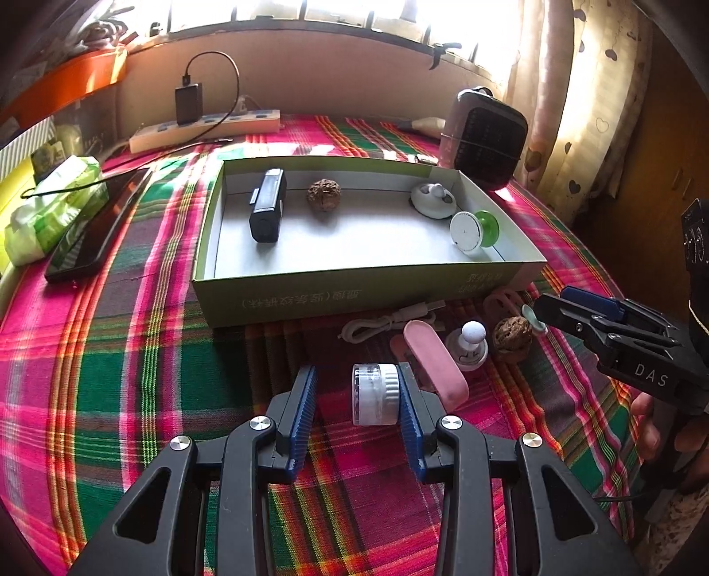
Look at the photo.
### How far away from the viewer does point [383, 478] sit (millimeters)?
Approx. 101 millimeters.

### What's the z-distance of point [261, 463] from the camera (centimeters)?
Approx. 6.4 centimeters.

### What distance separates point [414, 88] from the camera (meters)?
Approx. 0.472 meters.

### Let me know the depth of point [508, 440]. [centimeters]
Approx. 7.0 centimeters.

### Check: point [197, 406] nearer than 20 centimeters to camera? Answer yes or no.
Yes.

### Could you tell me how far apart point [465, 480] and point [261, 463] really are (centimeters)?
Approx. 5.5 centimeters.

